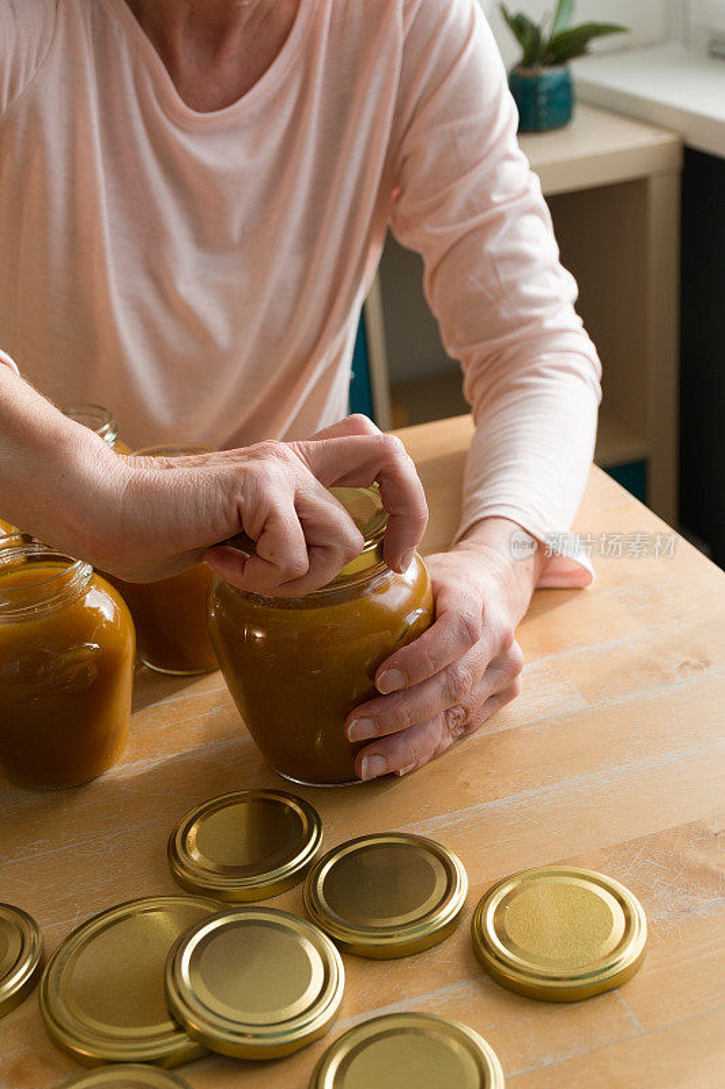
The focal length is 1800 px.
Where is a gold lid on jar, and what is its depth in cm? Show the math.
Pixel: (255, 983)
Edges: (166, 979), (343, 986)
Apparent span = √((343 - 166)² + (986 - 979)²) = 177 px
Real span ≈ 7.2 cm
Depth = focal length · real span / apparent span = 1800 · 7.2 / 177 = 73.2 cm
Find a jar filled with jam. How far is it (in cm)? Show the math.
Pixel: (318, 651)
Edges: (264, 754), (378, 493)
Apparent span = √((378 - 264)² + (754 - 493)²) = 285 px
Real span ≈ 13.0 cm
Depth = focal length · real span / apparent span = 1800 · 13.0 / 285 = 82.1 cm
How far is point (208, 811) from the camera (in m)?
0.827
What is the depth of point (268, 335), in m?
1.181
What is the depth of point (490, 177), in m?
1.108
